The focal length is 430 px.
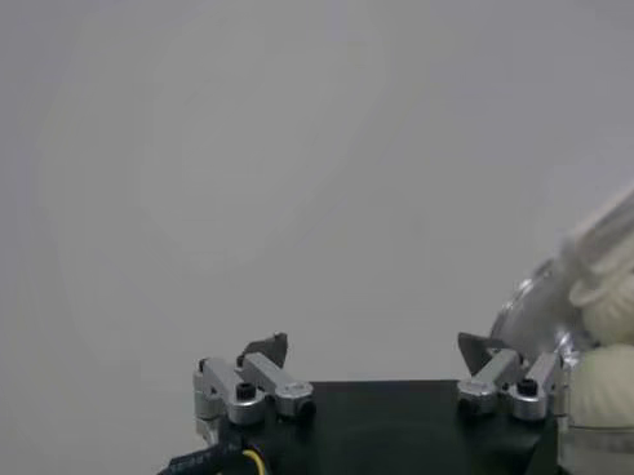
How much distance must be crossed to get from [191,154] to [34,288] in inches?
11.60

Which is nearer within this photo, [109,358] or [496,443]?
[496,443]

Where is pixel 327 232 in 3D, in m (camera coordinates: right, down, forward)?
(0.016, -0.006, 0.606)

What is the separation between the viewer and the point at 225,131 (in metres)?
0.607

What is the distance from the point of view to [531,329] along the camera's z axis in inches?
15.19

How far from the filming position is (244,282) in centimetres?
61.4

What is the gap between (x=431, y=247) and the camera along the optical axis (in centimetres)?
60.0

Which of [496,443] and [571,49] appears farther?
[571,49]

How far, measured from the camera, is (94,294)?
2.056 ft

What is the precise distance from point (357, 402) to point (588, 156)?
1.983ft

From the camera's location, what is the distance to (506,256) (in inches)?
23.50

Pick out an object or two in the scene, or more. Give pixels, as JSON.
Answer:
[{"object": "cover", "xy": [632, 245]}]

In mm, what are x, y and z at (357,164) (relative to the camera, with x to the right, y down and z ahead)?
(57, -103, 599)

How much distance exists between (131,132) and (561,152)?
0.617 metres

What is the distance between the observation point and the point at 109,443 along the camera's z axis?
0.632 metres

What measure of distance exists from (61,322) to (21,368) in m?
0.089

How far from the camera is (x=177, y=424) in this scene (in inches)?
24.66

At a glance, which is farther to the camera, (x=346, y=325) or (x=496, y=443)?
(x=346, y=325)
